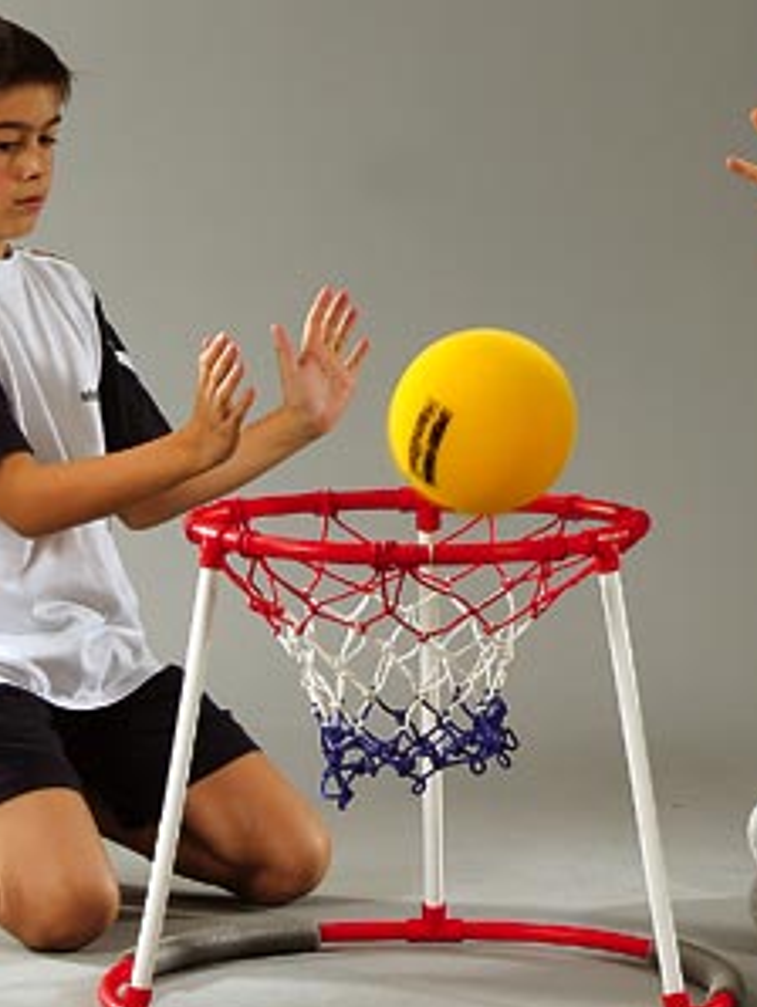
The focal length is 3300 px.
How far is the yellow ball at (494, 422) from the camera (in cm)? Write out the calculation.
Endpoints: (385, 424), (578, 424)
True span ≈ 21.9 cm
Apparent span = 578 - 385 = 193 px
Depth = focal length · true span / apparent span = 3300 · 21.9 / 193 = 374.5 cm
